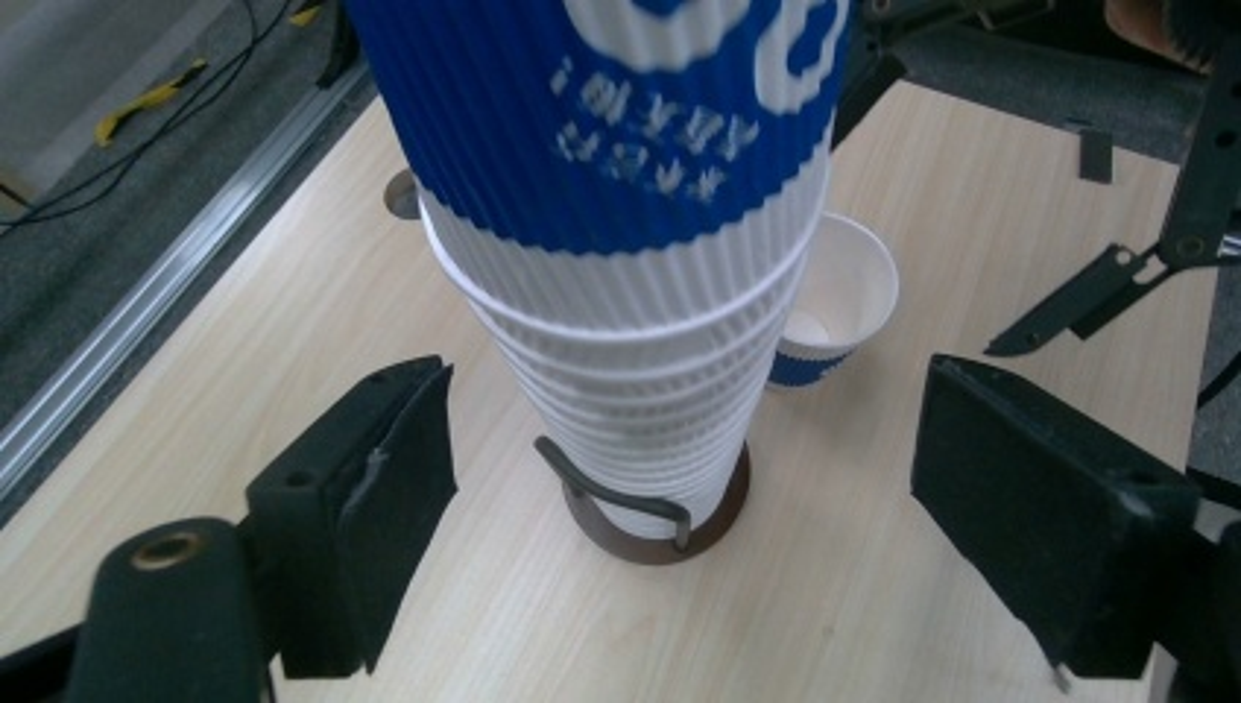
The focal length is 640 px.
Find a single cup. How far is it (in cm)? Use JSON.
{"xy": [838, 300], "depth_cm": 36.8}
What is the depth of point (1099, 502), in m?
0.063
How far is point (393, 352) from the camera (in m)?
0.412
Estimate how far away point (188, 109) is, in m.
1.399
